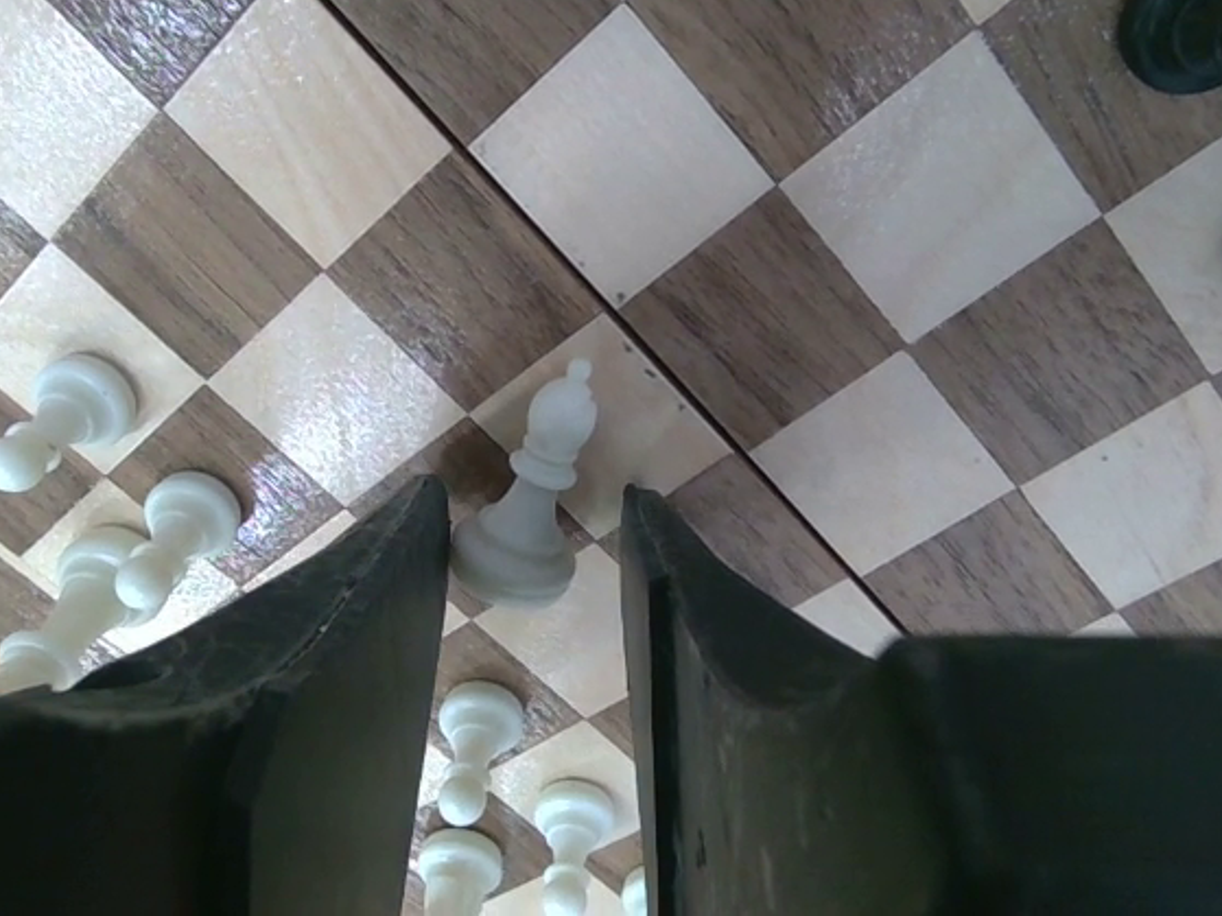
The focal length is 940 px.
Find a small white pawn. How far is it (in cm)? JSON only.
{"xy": [484, 713], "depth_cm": 17.1}
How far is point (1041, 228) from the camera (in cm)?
12.3
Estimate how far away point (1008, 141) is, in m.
0.118
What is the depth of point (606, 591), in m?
0.160
